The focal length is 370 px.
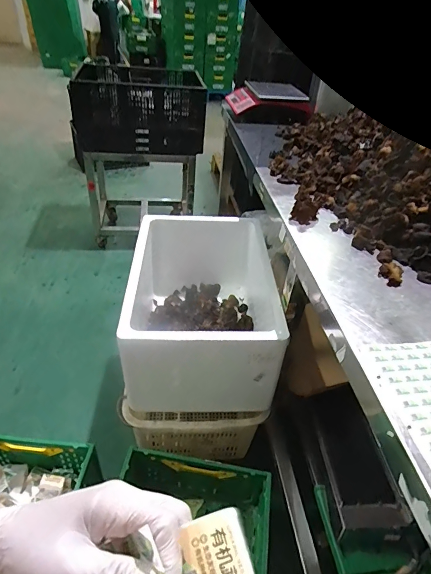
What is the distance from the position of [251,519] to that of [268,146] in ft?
3.768

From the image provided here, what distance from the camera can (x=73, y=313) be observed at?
1.691 m

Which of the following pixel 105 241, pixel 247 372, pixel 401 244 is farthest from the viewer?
pixel 105 241

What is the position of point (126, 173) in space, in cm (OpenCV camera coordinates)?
(-63.6, -80.5, 265.0)

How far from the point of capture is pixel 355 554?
846mm

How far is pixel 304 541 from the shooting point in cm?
89.3

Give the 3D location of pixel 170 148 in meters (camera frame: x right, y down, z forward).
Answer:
(-0.211, -0.643, 1.733)

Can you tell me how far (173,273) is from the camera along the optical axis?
140.2cm

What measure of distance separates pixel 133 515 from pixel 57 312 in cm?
159.0

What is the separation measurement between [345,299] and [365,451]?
42.1 centimetres

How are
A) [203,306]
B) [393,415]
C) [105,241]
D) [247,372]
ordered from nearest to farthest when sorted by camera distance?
[393,415] → [247,372] → [203,306] → [105,241]

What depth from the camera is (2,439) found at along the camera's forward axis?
1.066m

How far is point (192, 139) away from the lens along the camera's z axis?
1729mm

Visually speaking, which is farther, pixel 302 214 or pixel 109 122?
pixel 109 122

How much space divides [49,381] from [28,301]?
46.0 cm

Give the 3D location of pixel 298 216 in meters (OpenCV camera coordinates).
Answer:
(0.199, -0.169, 0.890)

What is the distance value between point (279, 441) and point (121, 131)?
1388mm

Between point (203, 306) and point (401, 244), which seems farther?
point (203, 306)

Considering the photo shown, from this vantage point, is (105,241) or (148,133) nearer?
(148,133)

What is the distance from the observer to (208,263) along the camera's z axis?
140.8cm

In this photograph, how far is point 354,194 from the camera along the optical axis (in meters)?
0.956

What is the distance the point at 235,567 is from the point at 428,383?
0.425 meters

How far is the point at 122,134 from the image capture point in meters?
1.628
